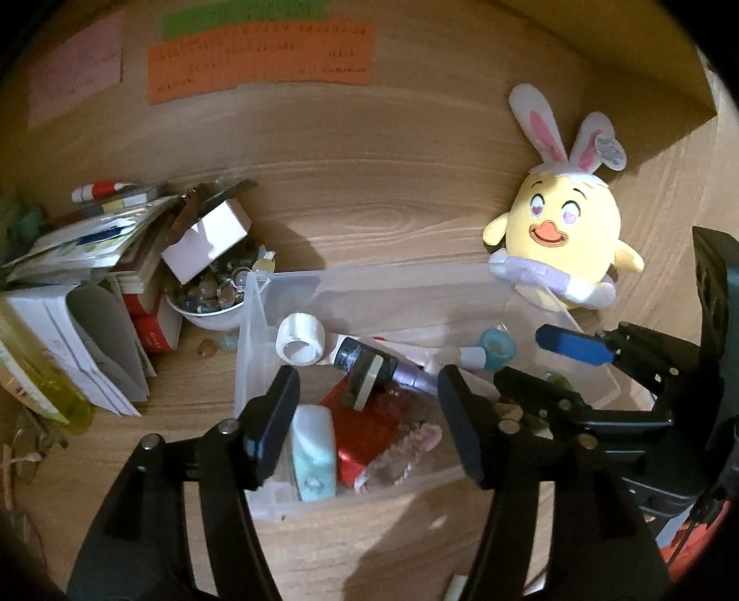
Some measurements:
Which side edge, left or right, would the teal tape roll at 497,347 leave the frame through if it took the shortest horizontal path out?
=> right
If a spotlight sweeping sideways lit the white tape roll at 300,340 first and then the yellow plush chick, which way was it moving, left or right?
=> right
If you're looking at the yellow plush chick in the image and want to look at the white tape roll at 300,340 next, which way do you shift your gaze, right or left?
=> left
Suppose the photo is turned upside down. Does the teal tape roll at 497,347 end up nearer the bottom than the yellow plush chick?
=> no
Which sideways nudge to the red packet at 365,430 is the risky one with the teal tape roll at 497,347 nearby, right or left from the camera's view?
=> right
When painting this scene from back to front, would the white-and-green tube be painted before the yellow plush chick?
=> no
